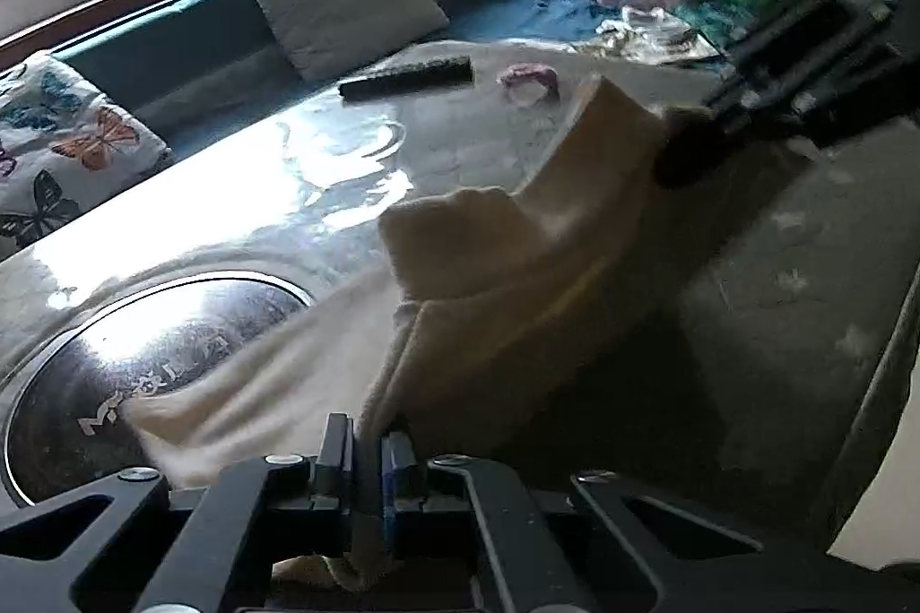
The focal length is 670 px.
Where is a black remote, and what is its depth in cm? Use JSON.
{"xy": [438, 73], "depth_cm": 76.9}
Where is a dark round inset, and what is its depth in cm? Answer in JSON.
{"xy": [65, 437], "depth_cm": 39.4}
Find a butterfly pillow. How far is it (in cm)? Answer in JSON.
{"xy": [45, 146], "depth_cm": 153.9}
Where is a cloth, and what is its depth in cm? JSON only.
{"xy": [493, 296], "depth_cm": 18.9}
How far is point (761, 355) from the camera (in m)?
0.31
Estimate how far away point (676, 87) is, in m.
0.61
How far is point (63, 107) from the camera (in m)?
1.62
